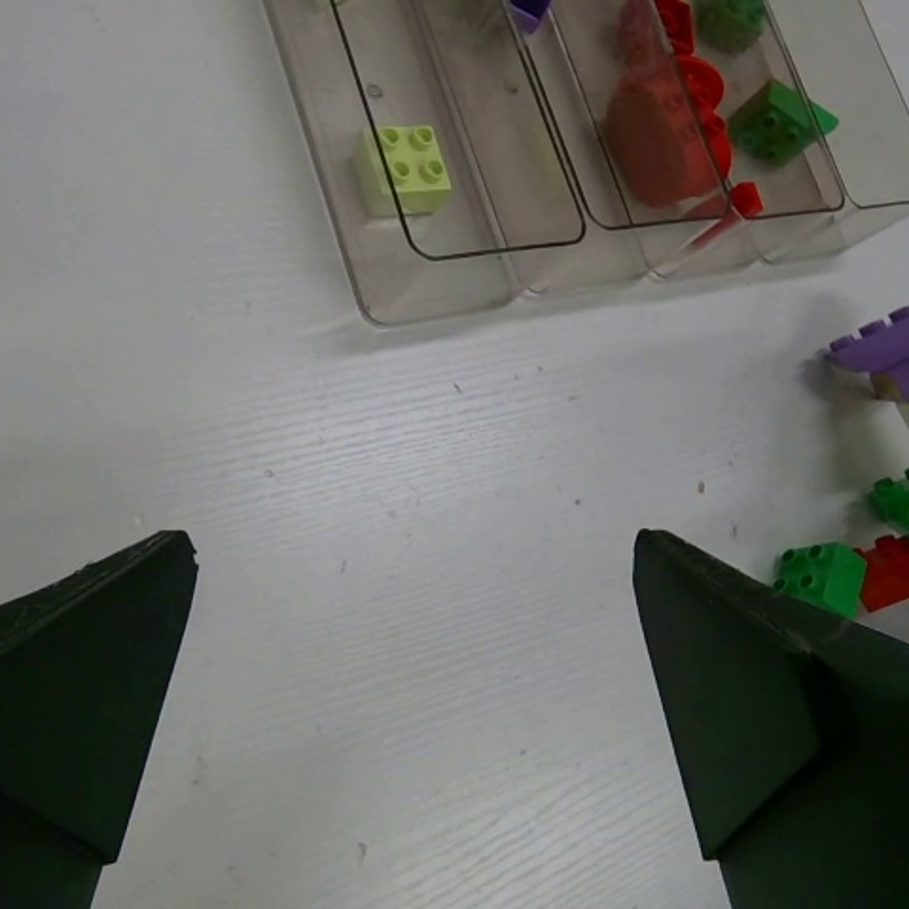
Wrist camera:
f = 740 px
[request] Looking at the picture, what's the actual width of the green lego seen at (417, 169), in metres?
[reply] approx. 0.038 metres
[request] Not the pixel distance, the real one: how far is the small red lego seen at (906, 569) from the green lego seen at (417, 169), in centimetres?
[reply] approx. 28.9 centimetres
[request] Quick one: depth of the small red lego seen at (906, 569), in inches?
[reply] approx. 13.5 inches
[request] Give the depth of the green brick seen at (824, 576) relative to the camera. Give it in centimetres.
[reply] approx. 33.7 centimetres
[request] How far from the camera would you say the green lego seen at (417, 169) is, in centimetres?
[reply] approx. 31.5 centimetres
